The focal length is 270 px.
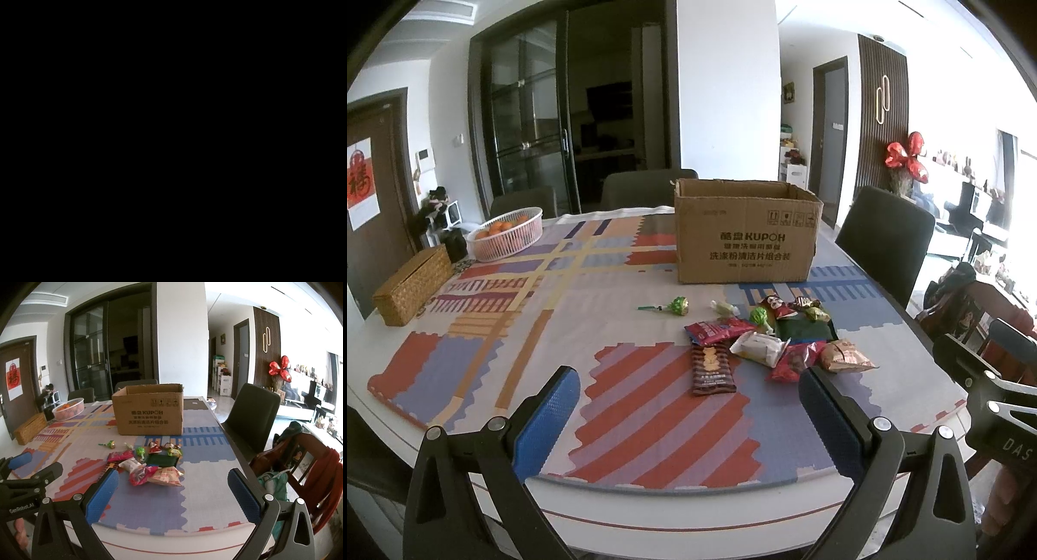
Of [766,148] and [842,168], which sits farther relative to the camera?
[842,168]

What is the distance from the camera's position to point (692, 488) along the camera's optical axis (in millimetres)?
182

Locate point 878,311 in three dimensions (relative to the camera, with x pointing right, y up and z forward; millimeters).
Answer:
(325, -31, 369)

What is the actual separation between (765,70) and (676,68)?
20.31 inches

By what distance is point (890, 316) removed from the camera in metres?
0.354

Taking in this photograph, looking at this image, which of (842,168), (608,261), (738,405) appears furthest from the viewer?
(842,168)

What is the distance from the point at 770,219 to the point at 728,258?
0.091 meters

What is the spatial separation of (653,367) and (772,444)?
6.28 inches

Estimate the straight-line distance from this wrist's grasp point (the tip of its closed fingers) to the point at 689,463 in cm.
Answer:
14.0

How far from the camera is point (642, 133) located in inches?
60.69

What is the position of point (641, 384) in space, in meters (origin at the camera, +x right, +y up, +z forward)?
(-0.054, -0.103, 0.283)

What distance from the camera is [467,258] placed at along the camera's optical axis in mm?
620

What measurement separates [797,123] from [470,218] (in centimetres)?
430.9

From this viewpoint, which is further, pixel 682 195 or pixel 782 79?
pixel 782 79

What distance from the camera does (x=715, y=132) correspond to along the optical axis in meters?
1.332

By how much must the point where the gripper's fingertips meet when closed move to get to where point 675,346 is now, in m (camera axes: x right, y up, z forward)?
(-0.017, -0.033, 0.201)

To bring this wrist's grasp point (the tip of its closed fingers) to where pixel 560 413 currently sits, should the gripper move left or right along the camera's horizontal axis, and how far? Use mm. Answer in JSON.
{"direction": "left", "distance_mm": 48}

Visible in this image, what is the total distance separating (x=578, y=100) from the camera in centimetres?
213.5

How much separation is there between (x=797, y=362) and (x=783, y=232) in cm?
21.2

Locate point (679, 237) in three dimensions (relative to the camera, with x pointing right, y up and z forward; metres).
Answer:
(-0.015, 0.084, 0.394)

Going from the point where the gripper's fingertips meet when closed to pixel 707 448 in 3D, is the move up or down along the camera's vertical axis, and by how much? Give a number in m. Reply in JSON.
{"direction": "down", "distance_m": 0.110}

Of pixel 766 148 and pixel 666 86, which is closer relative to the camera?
pixel 666 86

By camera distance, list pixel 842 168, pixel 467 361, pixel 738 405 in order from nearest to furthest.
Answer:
pixel 738 405 < pixel 467 361 < pixel 842 168

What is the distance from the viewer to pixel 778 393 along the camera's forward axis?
0.866ft

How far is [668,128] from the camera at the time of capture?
1340mm

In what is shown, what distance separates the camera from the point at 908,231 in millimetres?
611

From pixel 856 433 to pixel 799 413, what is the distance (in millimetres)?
211
